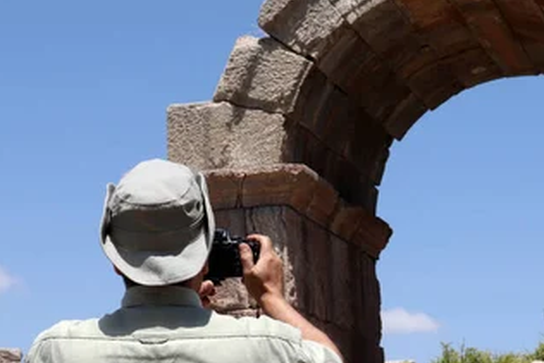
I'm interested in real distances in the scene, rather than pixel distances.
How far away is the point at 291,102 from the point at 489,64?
2467mm

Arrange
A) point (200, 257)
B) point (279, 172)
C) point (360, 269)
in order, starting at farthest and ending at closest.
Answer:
point (360, 269), point (279, 172), point (200, 257)

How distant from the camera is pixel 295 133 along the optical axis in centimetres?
1142

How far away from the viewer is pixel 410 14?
37.8ft

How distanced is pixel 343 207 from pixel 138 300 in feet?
28.9

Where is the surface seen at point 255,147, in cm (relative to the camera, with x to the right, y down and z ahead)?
(-12, -25, 1117)

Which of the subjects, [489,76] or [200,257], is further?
[489,76]

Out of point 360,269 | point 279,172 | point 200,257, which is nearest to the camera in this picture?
point 200,257

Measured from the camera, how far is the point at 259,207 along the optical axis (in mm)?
11096

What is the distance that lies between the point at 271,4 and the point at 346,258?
2.39 meters

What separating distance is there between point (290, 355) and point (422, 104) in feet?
34.1

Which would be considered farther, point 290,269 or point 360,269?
point 360,269

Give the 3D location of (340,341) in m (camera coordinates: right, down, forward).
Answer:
(0.54, 1.27, 12.10)

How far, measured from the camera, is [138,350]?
3.10 m

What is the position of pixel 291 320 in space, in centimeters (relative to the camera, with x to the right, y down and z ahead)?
(4, 31, 340)

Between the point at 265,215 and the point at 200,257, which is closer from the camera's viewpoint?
the point at 200,257

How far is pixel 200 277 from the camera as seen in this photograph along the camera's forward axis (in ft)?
10.9

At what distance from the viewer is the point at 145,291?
10.7 feet

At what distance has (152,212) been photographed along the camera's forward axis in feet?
10.7

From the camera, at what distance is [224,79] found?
1134cm

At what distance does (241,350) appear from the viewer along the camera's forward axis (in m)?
3.11

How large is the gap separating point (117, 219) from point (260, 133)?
7929 mm

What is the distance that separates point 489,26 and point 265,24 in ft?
5.98
